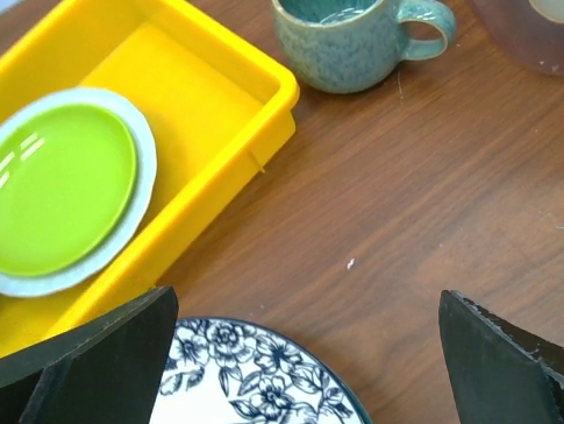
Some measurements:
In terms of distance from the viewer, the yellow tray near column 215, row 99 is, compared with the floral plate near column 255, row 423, farther.
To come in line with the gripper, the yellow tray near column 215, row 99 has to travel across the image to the right.
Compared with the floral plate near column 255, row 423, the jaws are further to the right in the image.
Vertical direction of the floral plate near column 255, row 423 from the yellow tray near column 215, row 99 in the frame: down
